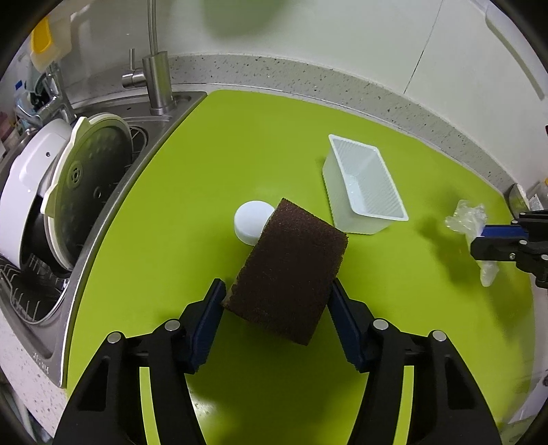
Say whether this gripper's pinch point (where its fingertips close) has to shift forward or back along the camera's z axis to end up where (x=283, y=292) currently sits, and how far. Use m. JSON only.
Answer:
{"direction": "back", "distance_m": 0.030}

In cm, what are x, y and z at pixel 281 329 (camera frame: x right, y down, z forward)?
(0.2, 4.7, 9.3)

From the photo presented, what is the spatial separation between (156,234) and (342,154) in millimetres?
169

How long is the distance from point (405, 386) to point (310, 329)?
10.7 cm

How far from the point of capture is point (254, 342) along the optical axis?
0.377 feet

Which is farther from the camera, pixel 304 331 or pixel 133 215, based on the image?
pixel 133 215

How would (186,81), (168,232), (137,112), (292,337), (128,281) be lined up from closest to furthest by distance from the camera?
(292,337)
(128,281)
(168,232)
(137,112)
(186,81)

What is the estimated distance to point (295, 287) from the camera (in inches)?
4.05

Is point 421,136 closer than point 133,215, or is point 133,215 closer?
point 133,215

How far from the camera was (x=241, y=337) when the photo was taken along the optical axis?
115 millimetres

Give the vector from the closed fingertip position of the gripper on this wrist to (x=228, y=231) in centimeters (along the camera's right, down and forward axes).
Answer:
(-3.5, -3.5, 2.0)

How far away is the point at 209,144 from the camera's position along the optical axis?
7.74 inches

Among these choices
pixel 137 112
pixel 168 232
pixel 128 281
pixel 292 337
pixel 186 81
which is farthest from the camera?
pixel 186 81

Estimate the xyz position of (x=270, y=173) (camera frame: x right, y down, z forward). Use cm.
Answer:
(-0.6, -5.2, 18.5)

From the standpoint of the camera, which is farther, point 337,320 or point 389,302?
point 389,302

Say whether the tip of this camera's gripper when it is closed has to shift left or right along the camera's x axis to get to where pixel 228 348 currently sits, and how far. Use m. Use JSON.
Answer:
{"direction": "left", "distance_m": 0.029}

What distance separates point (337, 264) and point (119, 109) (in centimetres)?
40.5

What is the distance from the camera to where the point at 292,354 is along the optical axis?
114 mm

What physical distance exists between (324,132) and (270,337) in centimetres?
22.9

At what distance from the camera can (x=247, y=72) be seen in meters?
0.265

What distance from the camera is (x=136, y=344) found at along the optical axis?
0.066m

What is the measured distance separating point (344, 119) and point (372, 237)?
19.5 centimetres

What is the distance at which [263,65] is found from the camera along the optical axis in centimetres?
25.2

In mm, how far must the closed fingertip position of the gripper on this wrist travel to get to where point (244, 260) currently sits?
29

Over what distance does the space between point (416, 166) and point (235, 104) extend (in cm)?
26.8

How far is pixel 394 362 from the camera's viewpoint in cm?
5.4

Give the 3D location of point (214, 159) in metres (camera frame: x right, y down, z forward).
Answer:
(-0.059, -0.069, 0.186)
